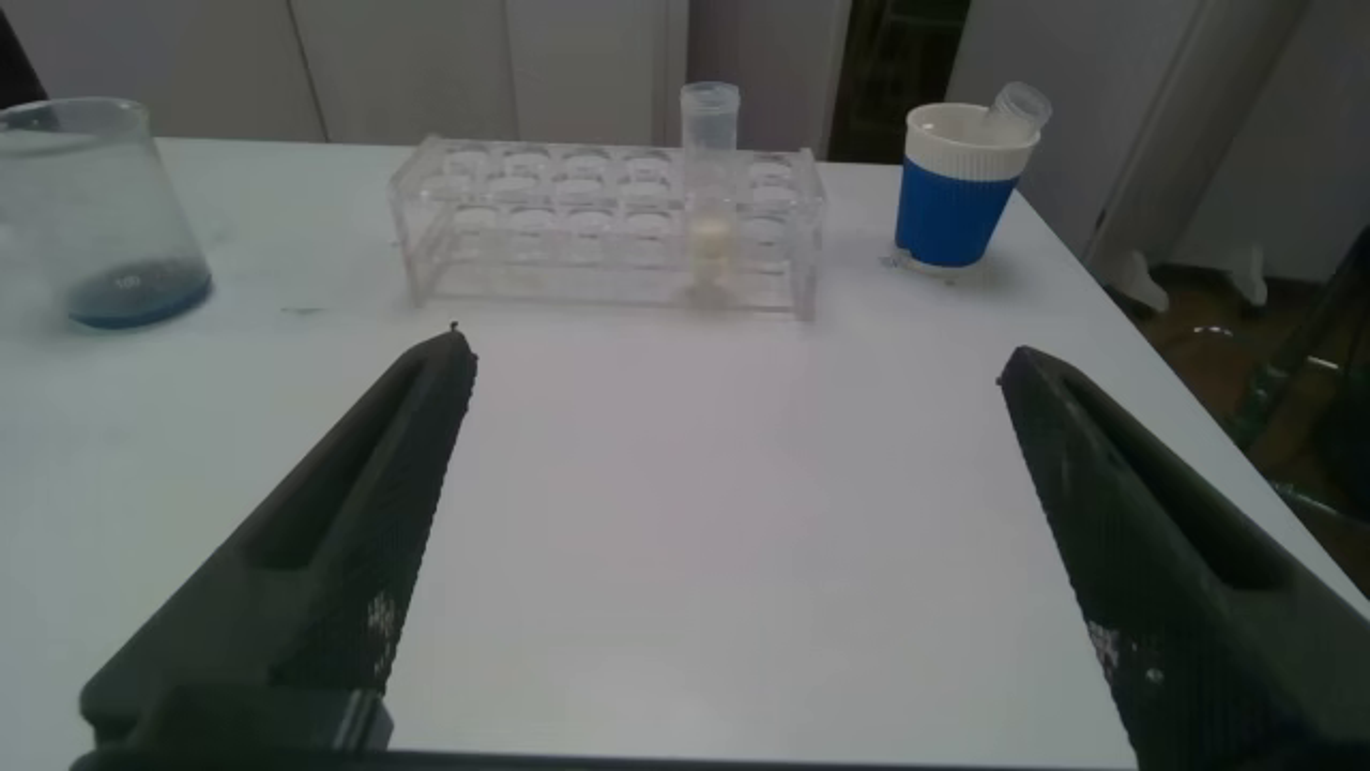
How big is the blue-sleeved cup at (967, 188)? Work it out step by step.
True size: about 10.3 cm
Edge pixels: (959, 270), (976, 106)
Size in the image = sqrt((976 - 959)^2 + (270 - 106)^2) = 165 px
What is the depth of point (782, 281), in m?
0.427
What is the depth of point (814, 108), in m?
1.182
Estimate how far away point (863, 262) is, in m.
0.470
